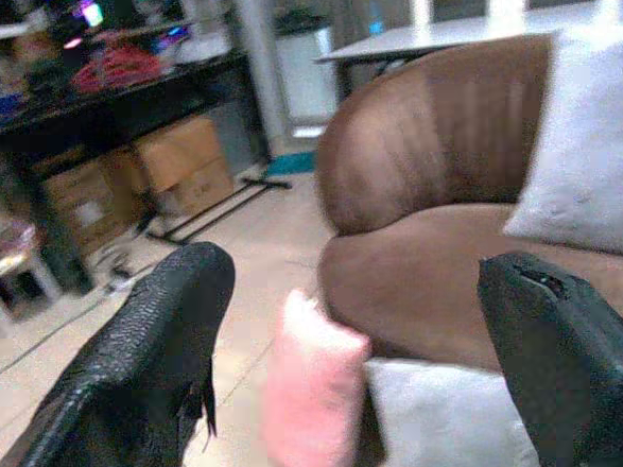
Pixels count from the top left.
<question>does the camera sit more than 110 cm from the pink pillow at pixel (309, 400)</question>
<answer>No.</answer>
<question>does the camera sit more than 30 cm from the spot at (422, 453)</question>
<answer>Yes.</answer>
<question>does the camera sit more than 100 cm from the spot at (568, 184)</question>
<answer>No.</answer>
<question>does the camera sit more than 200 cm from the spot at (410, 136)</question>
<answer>No.</answer>
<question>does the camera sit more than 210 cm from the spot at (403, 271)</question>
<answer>No.</answer>
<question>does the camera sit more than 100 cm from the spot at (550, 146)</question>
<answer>No.</answer>
